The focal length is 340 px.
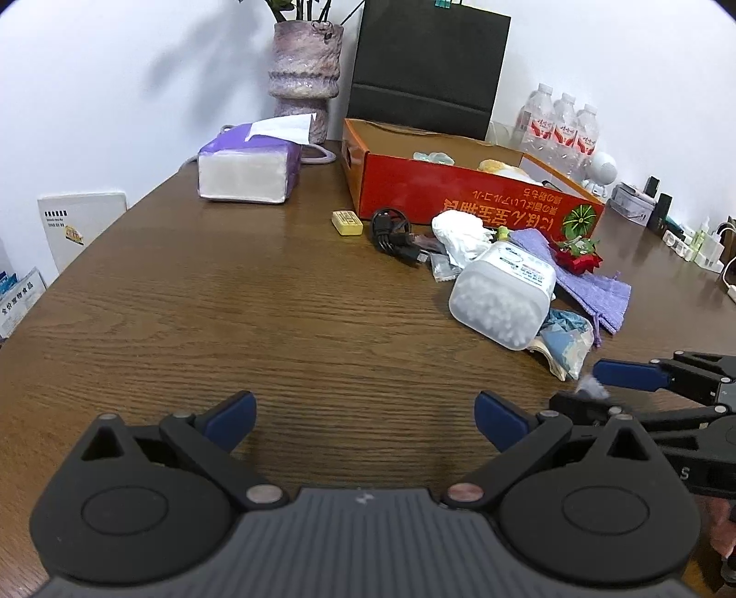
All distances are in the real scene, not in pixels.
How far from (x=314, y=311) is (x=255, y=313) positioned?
0.132ft

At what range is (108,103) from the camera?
565mm

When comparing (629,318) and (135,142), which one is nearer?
(629,318)

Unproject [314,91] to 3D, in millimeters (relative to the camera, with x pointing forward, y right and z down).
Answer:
(508, -88, -381)

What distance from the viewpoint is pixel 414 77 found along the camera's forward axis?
0.50m

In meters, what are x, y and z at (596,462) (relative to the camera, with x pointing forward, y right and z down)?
(0.060, 0.053, 0.035)

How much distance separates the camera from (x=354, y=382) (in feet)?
0.62

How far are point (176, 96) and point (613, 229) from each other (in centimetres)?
99.0

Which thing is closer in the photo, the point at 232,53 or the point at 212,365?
the point at 212,365

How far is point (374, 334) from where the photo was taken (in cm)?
22.2

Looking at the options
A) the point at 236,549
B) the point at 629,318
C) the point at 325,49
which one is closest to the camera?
the point at 236,549

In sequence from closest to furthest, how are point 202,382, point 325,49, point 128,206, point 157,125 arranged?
point 202,382 < point 325,49 < point 157,125 < point 128,206

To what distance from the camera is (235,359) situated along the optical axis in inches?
7.41

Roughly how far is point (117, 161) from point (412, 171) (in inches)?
32.44

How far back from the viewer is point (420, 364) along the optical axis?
0.679 ft

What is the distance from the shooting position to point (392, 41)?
459mm

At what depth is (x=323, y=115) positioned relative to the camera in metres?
0.57

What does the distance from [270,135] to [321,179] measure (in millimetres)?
126

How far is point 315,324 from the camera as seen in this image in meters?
0.22

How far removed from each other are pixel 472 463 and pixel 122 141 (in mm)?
975

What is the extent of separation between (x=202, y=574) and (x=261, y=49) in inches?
31.34

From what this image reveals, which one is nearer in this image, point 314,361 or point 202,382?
point 202,382

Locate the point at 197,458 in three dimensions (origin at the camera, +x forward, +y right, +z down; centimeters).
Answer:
(6.8, -3.9, 3.5)
